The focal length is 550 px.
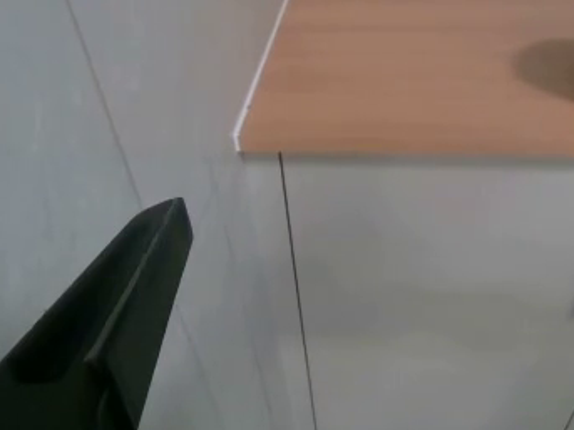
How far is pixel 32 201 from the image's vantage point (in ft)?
0.782

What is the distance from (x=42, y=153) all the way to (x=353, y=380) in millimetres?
611

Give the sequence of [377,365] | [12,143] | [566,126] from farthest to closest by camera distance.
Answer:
[377,365] → [566,126] → [12,143]

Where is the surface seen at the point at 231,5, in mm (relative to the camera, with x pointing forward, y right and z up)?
(481, -45, 179)

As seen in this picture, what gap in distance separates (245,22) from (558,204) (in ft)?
1.125

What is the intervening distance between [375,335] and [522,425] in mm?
349

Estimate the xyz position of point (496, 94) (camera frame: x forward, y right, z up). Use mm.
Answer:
(492, 196, 113)

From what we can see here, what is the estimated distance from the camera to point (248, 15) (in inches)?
20.91

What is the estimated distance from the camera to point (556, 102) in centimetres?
47.5

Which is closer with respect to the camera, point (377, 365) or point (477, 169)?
point (477, 169)

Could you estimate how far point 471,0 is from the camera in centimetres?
69.8

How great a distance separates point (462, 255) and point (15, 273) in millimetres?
442

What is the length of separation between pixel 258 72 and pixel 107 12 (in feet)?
0.889

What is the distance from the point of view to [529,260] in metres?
0.554

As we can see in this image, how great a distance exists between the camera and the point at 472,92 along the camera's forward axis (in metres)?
0.497

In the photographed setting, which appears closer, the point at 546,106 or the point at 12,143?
the point at 12,143

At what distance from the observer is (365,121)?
47.0cm

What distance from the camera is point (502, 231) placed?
0.529m

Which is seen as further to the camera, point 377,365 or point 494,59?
point 377,365

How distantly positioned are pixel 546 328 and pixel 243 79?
18.27 inches

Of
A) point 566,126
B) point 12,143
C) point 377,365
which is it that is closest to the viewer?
point 12,143

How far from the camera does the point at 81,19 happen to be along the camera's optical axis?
0.881ft

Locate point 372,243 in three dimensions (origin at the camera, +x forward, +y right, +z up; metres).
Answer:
(0.559, 0.090, -0.030)
